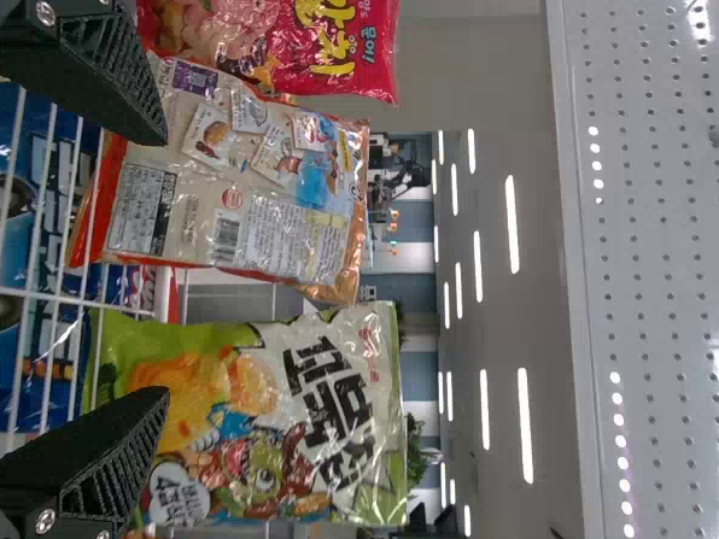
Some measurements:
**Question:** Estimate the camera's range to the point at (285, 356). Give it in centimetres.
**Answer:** 34.9 centimetres

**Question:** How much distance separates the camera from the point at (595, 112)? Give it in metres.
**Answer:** 0.411 metres

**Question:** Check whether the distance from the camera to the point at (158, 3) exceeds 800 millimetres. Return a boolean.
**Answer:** false

